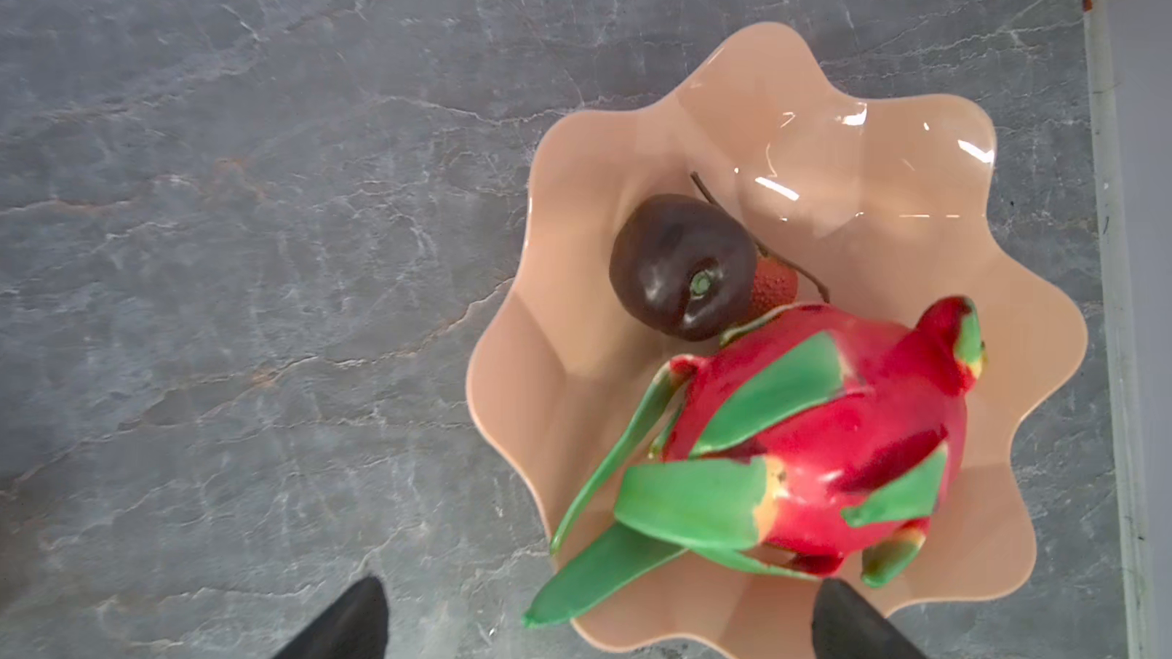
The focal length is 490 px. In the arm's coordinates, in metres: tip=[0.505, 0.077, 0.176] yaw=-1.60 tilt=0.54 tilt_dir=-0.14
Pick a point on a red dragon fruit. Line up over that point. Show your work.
Red dragon fruit: pixel (821, 437)
Spot straight below the gripper: (573, 471)
Offset right in the image: about 0.081 m
Offset up in the image: about 0.021 m
Image right, in the arm's axes = (cos(yaw), sin(yaw)) = (cos(-1.60), sin(-1.60)) = (-0.029, -1.000)
Image up, in the arm's axes = (-sin(yaw), cos(yaw)) = (1.000, -0.029)
Move = offset right * image right + offset up * image up = 0.081 * (-0.029, -1.000) + 0.021 * (1.000, -0.029) = (0.019, -0.082) m
New position = tip + move = (0.505, 0.077) + (0.019, -0.082) = (0.524, -0.005) m
Length of the move = sqrt(0.019^2 + (-0.082)^2) = 0.084 m
Lined up before moving (within 0.02 m)? 0.084 >= 0.02, so no
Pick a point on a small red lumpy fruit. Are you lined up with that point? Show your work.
Small red lumpy fruit: pixel (774, 284)
Spot straight below the gripper: (573, 471)
Offset right in the image: about 0.092 m
Offset up in the image: about 0.079 m
Image right, in the arm's axes = (cos(yaw), sin(yaw)) = (cos(-1.60), sin(-1.60)) = (-0.029, -1.000)
Image up, in the arm's axes = (-sin(yaw), cos(yaw)) = (1.000, -0.029)
Move = offset right * image right + offset up * image up = 0.092 * (-0.029, -1.000) + 0.079 * (1.000, -0.029) = (0.076, -0.094) m
New position = tip + move = (0.505, 0.077) + (0.076, -0.094) = (0.581, -0.017) m
Length of the move = sqrt(0.076^2 + (-0.094)^2) = 0.121 m
Lined up (within 0.02 m)? 0.121 >= 0.02, so no
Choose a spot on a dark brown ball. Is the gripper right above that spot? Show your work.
Dark brown ball: pixel (679, 266)
Spot straight below the gripper: (573, 471)
Offset right in the image: about 0.041 m
Offset up in the image: about 0.080 m
Image right, in the arm's axes = (cos(yaw), sin(yaw)) = (cos(-1.60), sin(-1.60)) = (-0.029, -1.000)
Image up, in the arm's axes = (-sin(yaw), cos(yaw)) = (1.000, -0.029)
Move = offset right * image right + offset up * image up = 0.041 * (-0.029, -1.000) + 0.080 * (1.000, -0.029) = (0.079, -0.043) m
New position = tip + move = (0.505, 0.077) + (0.079, -0.043) = (0.584, 0.034) m
Length of the move = sqrt(0.079^2 + (-0.043)^2) = 0.090 m
Lined up (within 0.02 m)? 0.090 >= 0.02, so no
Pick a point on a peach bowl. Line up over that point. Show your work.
Peach bowl: pixel (876, 157)
Spot straight below the gripper: (573, 471)
Offset right in the image: about 0.136 m
Offset up in the image: about 0.132 m
Image right, in the arm's axes = (cos(yaw), sin(yaw)) = (cos(-1.60), sin(-1.60)) = (-0.029, -1.000)
Image up, in the arm's axes = (-sin(yaw), cos(yaw)) = (1.000, -0.029)
Move = offset right * image right + offset up * image up = 0.136 * (-0.029, -1.000) + 0.132 * (1.000, -0.029) = (0.128, -0.140) m
New position = tip + move = (0.505, 0.077) + (0.128, -0.140) = (0.633, -0.063) m
Length of the move = sqrt(0.128^2 + (-0.140)^2) = 0.190 m
Lined up before moving (within 0.02 m)? 0.190 >= 0.02, so no
